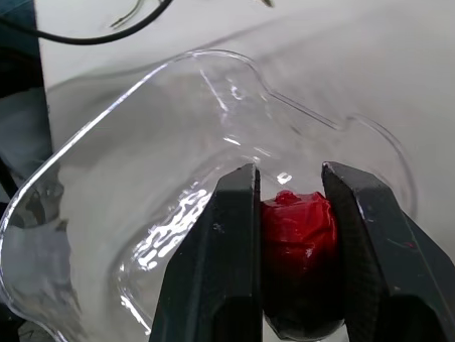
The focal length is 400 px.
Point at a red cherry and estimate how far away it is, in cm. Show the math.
Position in the image: (300, 246)
Endpoints: (297, 195), (304, 340)
Size in the image = √((304 − 297)² + (340 − 195)²) = 145 px
Physical size ≈ 2.8 cm
Depth = focal length × physical size / size in the image = 400 × 2.8 / 145 = 7.7 cm
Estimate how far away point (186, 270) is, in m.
0.06
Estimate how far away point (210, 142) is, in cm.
26.9
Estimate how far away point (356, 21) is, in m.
0.30
